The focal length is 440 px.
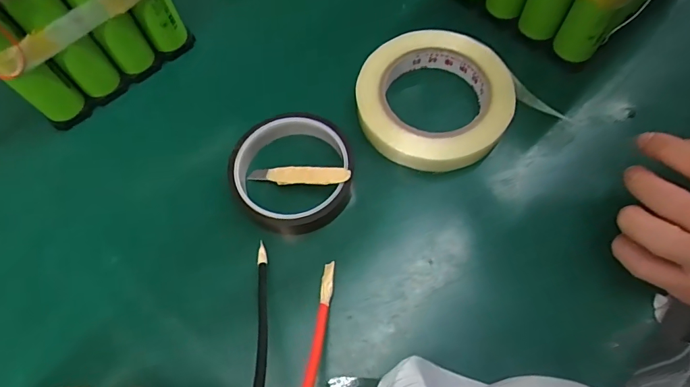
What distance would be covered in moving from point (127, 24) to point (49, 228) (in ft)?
0.555

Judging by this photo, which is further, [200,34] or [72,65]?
[200,34]

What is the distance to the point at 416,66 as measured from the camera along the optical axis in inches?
14.49

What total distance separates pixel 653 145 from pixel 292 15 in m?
0.331

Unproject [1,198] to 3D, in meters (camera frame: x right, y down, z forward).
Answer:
(-0.267, 0.004, 0.342)

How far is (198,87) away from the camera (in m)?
0.395

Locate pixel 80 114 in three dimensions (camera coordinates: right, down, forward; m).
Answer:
(-0.217, -0.065, 0.362)

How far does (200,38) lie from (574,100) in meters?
0.338

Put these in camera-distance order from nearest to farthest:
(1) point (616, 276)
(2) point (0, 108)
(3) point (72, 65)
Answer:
(1) point (616, 276) → (3) point (72, 65) → (2) point (0, 108)

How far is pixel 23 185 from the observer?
1.139ft

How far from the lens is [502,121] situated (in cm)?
32.8

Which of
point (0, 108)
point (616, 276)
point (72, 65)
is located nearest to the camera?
point (616, 276)

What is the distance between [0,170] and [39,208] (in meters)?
0.052

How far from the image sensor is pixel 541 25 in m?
0.361

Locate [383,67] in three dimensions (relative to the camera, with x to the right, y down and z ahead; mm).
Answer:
(31, -99, 346)

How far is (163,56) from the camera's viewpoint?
0.381m

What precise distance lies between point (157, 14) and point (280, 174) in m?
0.163

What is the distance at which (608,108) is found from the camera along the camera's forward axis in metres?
0.343

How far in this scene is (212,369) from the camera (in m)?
0.281

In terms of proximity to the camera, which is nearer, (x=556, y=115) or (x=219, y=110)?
(x=556, y=115)

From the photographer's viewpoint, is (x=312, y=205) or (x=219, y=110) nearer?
(x=312, y=205)

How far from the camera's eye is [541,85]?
1.219 feet

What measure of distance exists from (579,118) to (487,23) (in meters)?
0.119
